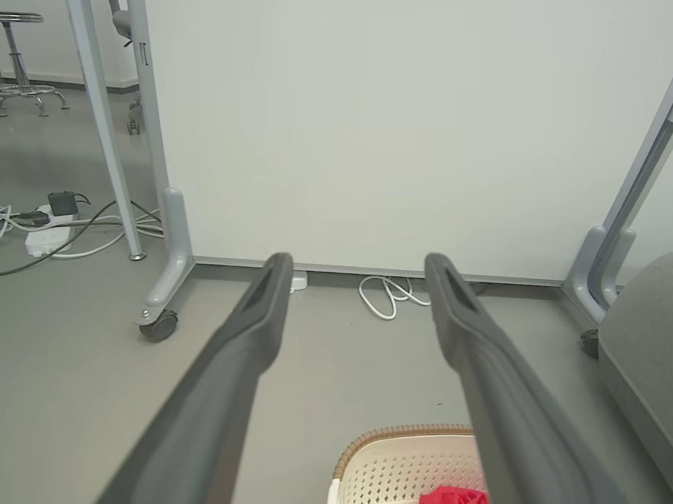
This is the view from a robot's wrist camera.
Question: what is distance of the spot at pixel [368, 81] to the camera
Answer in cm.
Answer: Its depth is about 61cm.

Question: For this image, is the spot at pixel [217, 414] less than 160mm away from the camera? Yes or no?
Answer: yes

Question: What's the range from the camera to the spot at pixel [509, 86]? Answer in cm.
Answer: It's roughly 60cm from the lens.

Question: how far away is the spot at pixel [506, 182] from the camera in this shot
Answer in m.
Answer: Maybe 0.70m.

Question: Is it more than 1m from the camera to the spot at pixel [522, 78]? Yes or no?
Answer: no

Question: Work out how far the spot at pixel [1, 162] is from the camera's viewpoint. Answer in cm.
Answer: 143cm from the camera.

